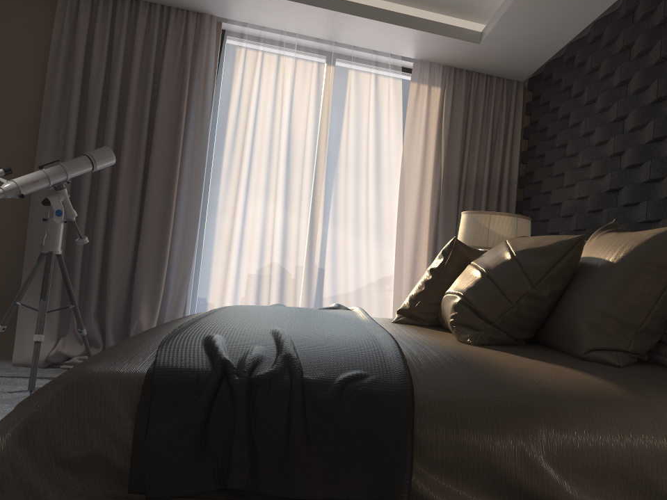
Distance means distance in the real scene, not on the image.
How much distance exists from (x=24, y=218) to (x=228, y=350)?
339 cm

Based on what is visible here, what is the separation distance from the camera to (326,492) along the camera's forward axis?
124cm

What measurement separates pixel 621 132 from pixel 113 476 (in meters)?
3.00

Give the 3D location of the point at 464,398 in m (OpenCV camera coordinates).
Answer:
(0.30, 0.34, 1.37)

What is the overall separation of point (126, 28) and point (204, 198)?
4.07 feet

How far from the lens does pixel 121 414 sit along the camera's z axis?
1.28 meters

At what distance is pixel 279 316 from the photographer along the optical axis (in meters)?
2.18

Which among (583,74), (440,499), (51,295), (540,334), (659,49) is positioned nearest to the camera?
(440,499)

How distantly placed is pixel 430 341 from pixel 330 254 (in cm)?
278

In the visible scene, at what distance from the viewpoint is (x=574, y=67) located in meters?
3.92

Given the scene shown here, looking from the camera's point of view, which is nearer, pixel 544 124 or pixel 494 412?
pixel 494 412

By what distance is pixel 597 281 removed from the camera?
184cm

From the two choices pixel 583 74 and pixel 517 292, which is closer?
pixel 517 292

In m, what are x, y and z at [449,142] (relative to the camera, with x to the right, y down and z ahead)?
(0.93, -0.86, 4.83)

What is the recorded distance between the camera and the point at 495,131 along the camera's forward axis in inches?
192

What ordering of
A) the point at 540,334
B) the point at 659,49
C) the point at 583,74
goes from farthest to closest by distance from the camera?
the point at 583,74 > the point at 659,49 > the point at 540,334

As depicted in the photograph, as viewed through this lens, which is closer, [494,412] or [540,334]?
[494,412]

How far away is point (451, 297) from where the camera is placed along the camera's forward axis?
210 cm

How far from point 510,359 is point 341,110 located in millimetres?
3317

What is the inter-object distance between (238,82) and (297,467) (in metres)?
3.75

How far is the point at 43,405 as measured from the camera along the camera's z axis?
1.29 meters

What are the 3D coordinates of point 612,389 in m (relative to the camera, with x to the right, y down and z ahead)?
(0.70, 0.35, 1.46)

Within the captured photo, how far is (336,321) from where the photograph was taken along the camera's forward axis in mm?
2144
